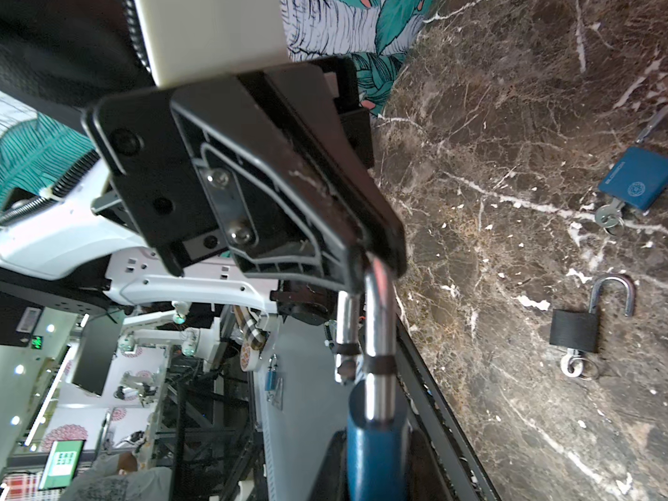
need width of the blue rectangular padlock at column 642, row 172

Around 3.7 cm across.

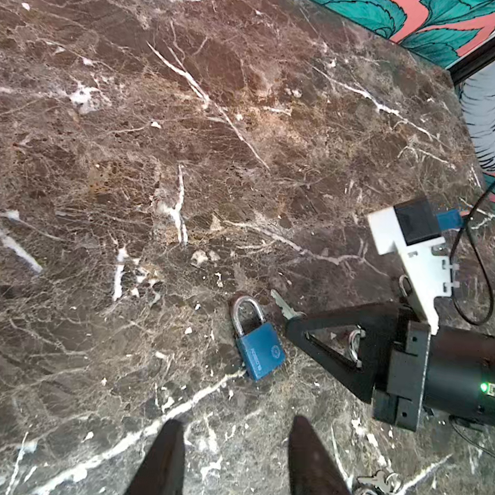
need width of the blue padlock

Around 3.6 cm across.

